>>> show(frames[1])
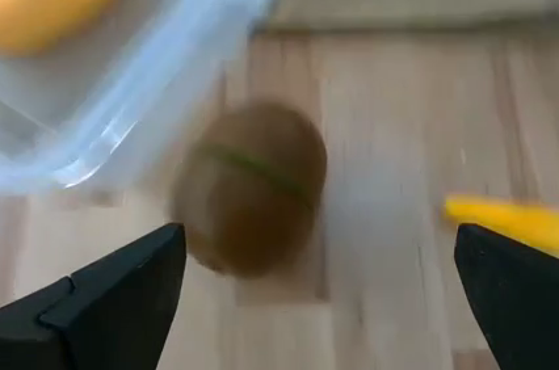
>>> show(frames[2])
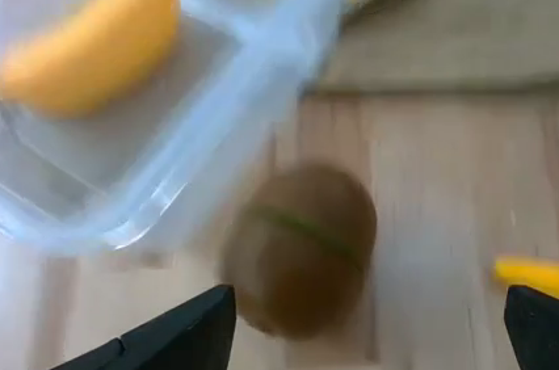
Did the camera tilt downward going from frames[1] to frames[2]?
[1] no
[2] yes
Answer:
1
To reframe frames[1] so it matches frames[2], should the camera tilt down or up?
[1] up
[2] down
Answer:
1
